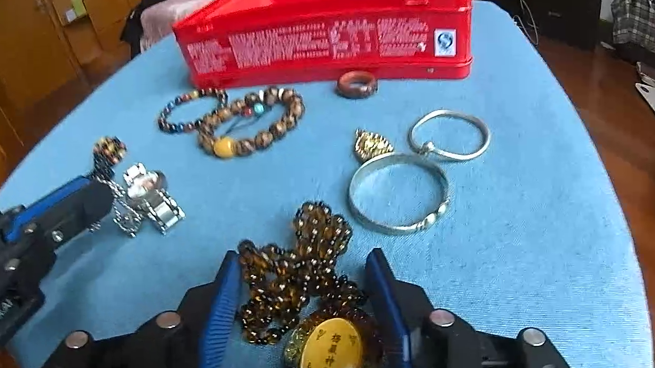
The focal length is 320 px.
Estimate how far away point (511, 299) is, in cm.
9.7
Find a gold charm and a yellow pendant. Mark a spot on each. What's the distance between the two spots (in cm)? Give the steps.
Gold charm: at (371, 143), depth: about 17.4 cm
Yellow pendant: at (332, 353), depth: about 8.7 cm
Offset in the image plane: about 7.7 cm
Depth offset = 17.4 - 8.7 = 8.7 cm
Distance = sqrt(offset in the image plane^2 + depth offset^2) = sqrt(7.7^2 + 8.7^2) = 11.6 cm
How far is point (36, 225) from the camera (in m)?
0.10
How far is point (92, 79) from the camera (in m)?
2.50
